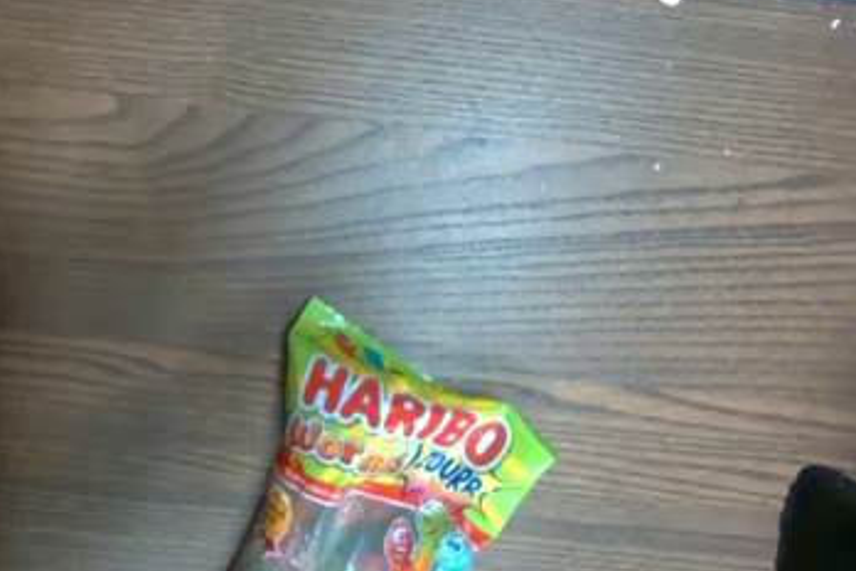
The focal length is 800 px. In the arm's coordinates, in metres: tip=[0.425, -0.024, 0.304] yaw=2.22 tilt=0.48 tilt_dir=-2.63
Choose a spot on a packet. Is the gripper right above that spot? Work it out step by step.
Packet: pixel (412, 461)
Going straight down, the gripper lands at: (305, 307)
Gap right in the picture: about 0.050 m
Gap up in the picture: about -0.069 m
Picture right, in the arm's axes = (cos(yaw), sin(yaw)) = (cos(2.22), sin(2.22)) = (-0.605, 0.797)
Picture up, in the arm's axes = (-sin(yaw), cos(yaw)) = (-0.797, -0.605)
Move = gap right * picture right + gap up * picture up = 0.050 * (-0.605, 0.797) + (-0.069) * (-0.797, -0.605) = (0.025, 0.082) m
Target = tip + move = (0.425, -0.024) + (0.025, 0.082) = (0.450, 0.058) m
Length of the move = sqrt(0.025^2 + 0.082^2) = 0.086 m
Lined up (within 0.02 m)? 0.086 >= 0.02, so no
